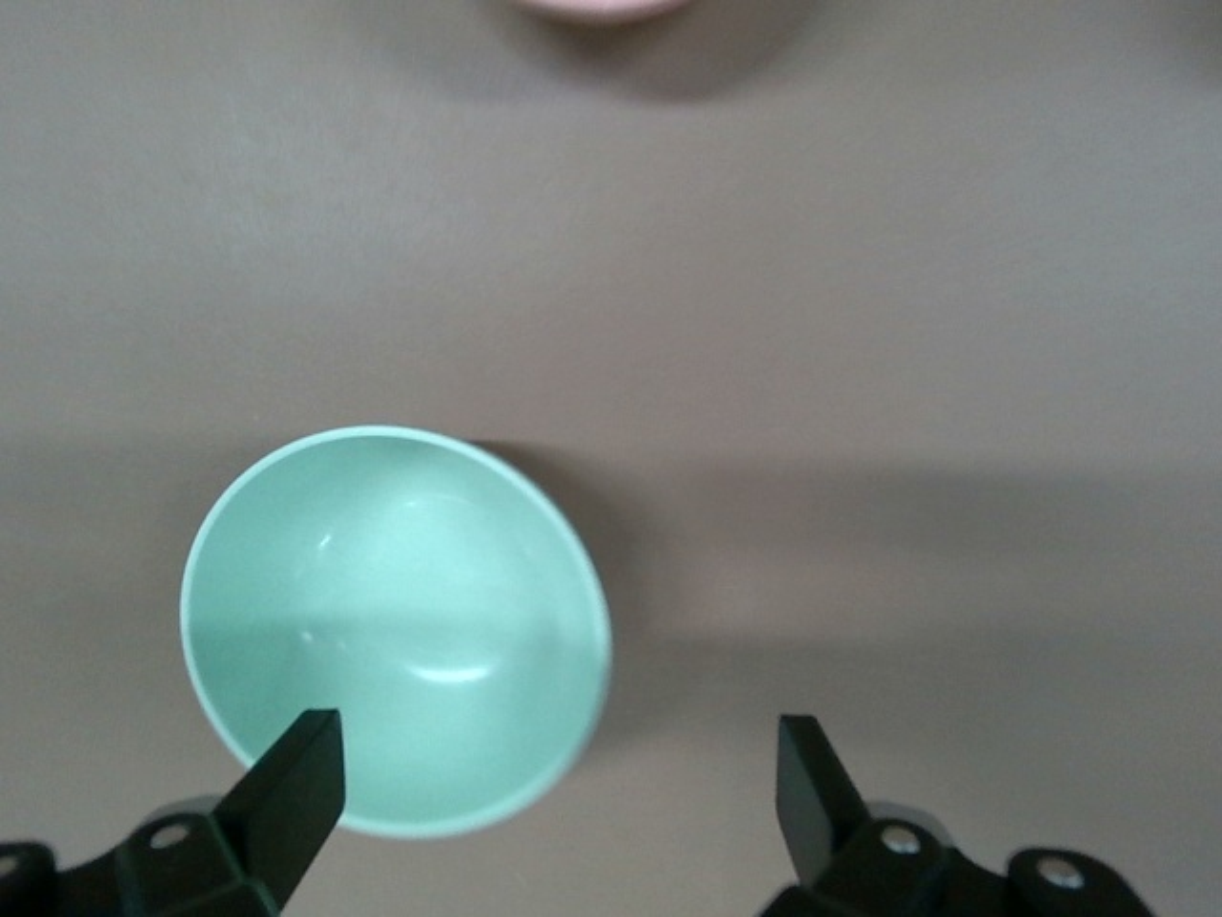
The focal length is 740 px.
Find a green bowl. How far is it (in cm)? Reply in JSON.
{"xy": [379, 574], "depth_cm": 27.8}
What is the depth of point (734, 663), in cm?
27.9
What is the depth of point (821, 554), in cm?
27.0
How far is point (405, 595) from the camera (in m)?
0.28
